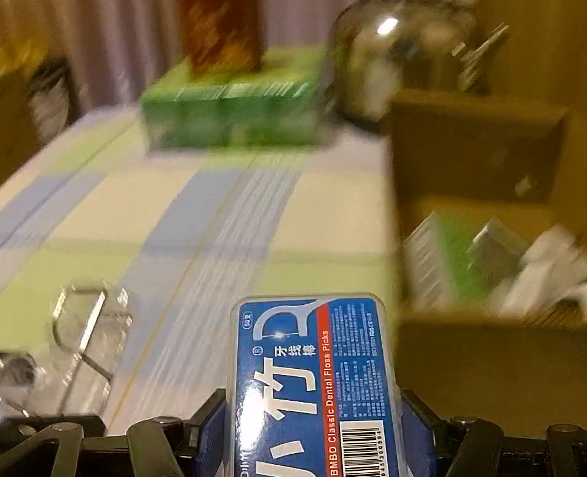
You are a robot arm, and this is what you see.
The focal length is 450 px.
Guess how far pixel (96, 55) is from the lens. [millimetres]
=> 1596
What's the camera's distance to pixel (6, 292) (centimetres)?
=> 43.8
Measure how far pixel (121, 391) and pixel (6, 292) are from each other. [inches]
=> 8.8
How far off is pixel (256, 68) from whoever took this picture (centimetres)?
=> 65.8
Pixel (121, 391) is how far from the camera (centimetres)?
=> 32.7
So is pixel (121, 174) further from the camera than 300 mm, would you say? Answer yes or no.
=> yes
